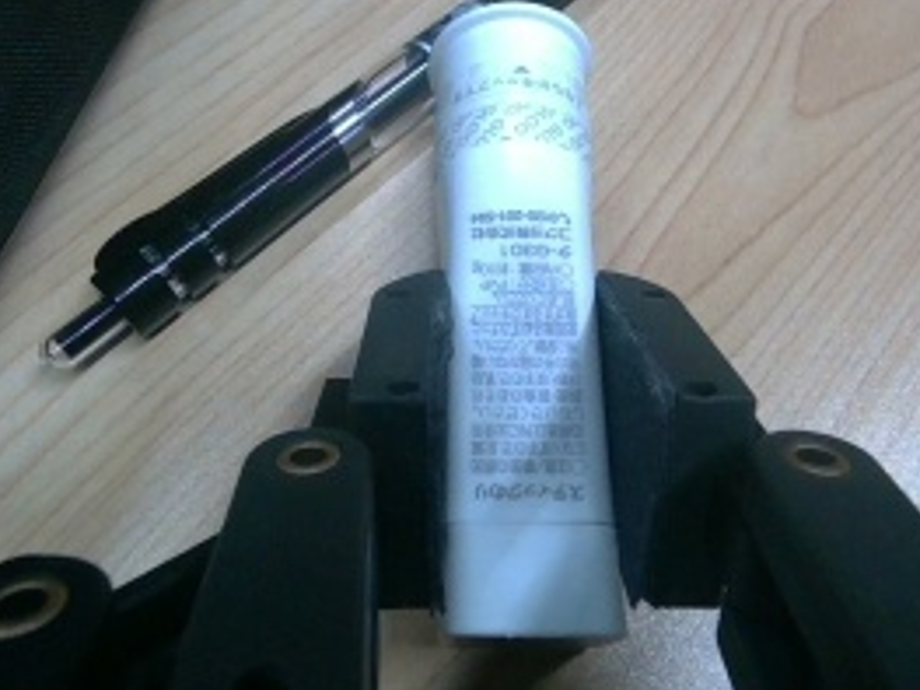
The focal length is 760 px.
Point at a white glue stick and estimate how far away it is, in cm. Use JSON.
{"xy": [533, 586], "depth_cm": 8.1}
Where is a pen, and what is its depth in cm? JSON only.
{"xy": [187, 243], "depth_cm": 11.4}
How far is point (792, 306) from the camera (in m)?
0.121
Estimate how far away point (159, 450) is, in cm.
10.8
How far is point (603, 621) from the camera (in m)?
0.083
